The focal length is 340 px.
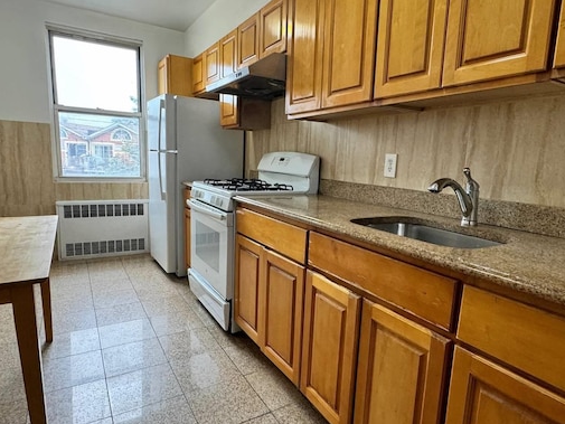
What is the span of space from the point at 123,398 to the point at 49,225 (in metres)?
0.93

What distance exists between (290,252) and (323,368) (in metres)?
0.51

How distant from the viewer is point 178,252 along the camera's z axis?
128 inches

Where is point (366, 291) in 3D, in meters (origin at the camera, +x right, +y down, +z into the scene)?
(0.29, 0.27, 1.15)

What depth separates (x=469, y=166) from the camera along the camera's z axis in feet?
4.66

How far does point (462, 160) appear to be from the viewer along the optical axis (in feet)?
4.73

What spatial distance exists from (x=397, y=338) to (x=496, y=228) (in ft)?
2.05

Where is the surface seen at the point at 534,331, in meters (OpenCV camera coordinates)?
(0.54, 0.25, 0.69)

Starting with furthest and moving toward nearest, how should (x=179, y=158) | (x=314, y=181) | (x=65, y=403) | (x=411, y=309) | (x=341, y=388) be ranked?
(x=179, y=158) → (x=314, y=181) → (x=65, y=403) → (x=341, y=388) → (x=411, y=309)

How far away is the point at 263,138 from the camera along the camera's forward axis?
3.05m

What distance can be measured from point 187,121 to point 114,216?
1.57 m

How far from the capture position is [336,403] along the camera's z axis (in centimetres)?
131

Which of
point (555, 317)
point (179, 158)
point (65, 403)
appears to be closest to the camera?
point (555, 317)

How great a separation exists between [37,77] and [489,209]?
4.12 meters

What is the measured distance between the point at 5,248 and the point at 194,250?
148 cm

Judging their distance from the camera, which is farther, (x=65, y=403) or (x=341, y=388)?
(x=65, y=403)

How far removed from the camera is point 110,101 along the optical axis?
3926 mm

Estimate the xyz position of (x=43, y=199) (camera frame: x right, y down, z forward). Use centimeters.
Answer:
(-244, -12, 364)

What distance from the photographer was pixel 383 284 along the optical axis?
1.07 m

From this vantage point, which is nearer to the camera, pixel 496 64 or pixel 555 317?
pixel 555 317

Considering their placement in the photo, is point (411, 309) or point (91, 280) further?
point (91, 280)

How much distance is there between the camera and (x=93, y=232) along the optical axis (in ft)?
12.5

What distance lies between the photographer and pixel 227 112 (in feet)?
9.75
